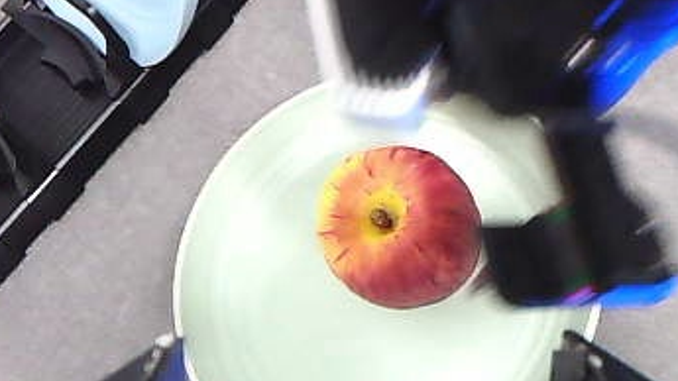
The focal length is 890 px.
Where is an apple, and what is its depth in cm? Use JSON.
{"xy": [397, 213], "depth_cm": 32.1}
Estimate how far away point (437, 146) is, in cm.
44.5
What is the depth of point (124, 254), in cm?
47.4
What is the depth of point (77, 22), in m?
0.51
